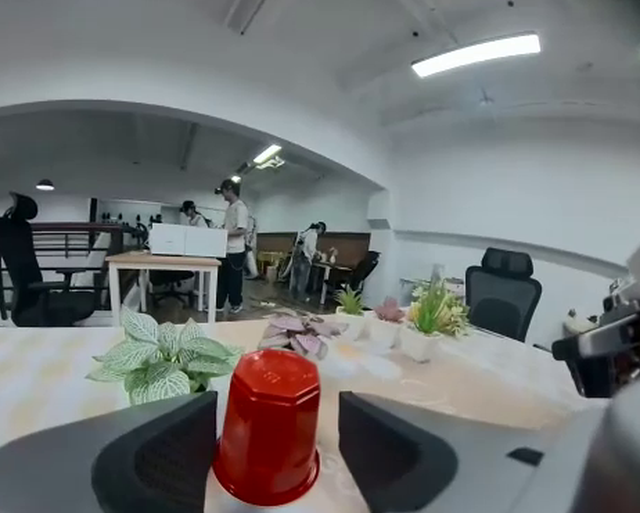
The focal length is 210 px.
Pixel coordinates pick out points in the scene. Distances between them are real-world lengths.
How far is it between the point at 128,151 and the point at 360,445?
23.717ft

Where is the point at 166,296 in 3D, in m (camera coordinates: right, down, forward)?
(-2.065, 0.482, 2.329)

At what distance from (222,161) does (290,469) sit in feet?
21.362

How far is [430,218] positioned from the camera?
310.9 centimetres

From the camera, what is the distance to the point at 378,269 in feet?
11.903

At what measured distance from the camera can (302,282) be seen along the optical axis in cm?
408.2

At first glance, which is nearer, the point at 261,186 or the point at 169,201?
the point at 169,201

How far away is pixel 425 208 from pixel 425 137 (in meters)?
1.186

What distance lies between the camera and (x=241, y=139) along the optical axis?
451.3 cm

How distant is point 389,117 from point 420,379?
13.196ft

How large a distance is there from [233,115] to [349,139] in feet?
5.476

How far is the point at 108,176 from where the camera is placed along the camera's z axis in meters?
3.817

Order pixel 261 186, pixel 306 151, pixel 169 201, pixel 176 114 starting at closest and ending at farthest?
pixel 176 114 → pixel 306 151 → pixel 169 201 → pixel 261 186

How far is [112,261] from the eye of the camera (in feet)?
3.151

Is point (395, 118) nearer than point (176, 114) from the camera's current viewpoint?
No

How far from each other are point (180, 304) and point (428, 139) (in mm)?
4480

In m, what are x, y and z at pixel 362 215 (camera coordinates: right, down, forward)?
(0.818, -0.793, 4.137)

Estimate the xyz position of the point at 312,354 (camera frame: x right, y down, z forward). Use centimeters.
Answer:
(-0.4, 8.2, 16.5)

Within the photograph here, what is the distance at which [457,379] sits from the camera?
0.857 ft

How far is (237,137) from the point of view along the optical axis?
443.3cm

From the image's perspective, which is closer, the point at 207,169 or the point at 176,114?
the point at 176,114

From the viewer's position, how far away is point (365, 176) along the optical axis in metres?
3.168

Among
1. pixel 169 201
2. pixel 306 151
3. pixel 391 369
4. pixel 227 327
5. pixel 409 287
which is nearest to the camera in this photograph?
pixel 391 369
